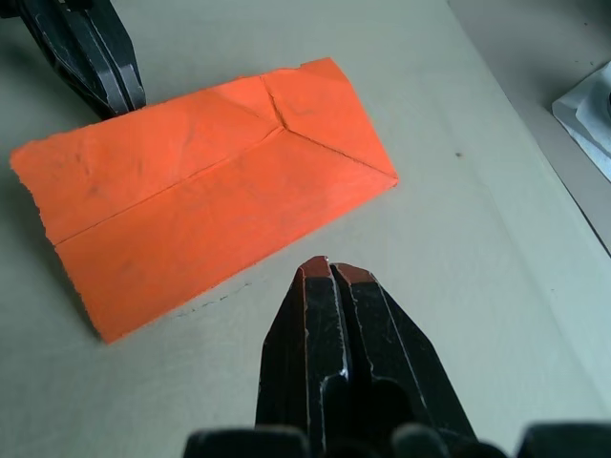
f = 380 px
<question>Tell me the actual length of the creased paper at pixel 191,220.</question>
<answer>6.0 in</answer>
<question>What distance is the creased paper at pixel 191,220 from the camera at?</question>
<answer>6.0 in</answer>
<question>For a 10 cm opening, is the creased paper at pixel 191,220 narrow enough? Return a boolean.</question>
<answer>true</answer>
